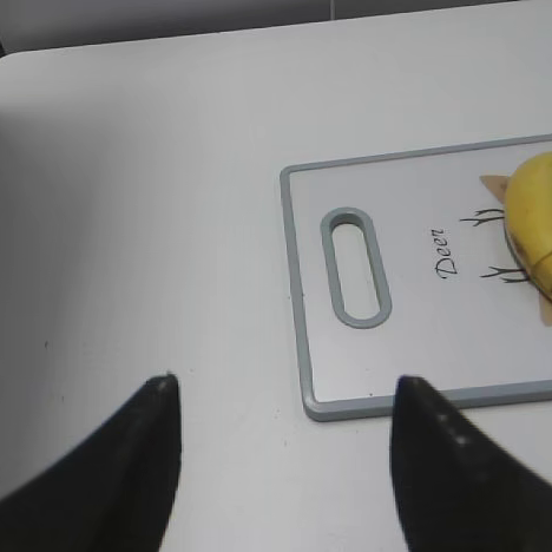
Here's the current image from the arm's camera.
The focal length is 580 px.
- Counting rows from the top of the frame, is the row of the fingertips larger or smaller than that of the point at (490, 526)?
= smaller
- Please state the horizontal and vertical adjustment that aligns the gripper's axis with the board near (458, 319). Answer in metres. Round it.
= 0.12 right; 0.09 down
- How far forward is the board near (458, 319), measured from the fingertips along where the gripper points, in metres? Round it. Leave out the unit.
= 0.24
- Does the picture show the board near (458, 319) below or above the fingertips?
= above
